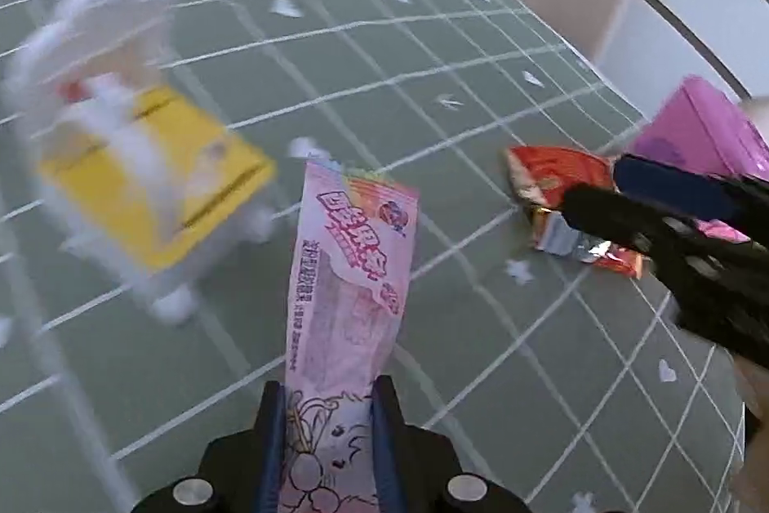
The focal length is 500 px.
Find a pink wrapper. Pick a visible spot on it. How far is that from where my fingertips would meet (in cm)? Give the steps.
Where the fingertips would meet: at (323, 407), depth ≈ 13.1 cm
Pink wrapper: at (358, 225), depth ≈ 14.3 cm
Forward = object depth − fingertip depth = 14.3 − 13.1 = 1.2 cm
Right of the fingertips ≈ 1.0 cm
Down from the fingertips ≈ -4.9 cm
Distance = √(forward² + right² + down²) = √(1.2² + 1.0² + (-4.9)²) = 5.1 cm
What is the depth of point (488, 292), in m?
0.200
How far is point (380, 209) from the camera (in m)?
0.147
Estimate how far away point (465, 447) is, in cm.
16.4
